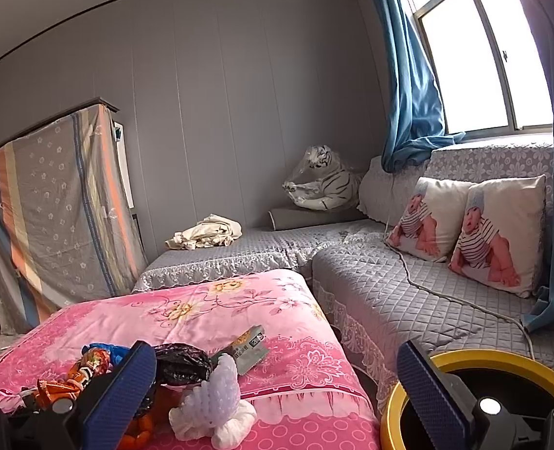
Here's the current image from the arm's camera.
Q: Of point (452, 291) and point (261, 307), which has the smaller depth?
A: point (261, 307)
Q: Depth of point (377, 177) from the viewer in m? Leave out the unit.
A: 2.05
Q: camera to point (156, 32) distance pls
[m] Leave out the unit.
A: 2.15
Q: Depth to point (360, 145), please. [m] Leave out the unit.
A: 2.48
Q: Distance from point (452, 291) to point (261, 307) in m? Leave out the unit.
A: 0.60
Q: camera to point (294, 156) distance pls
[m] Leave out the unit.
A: 2.44
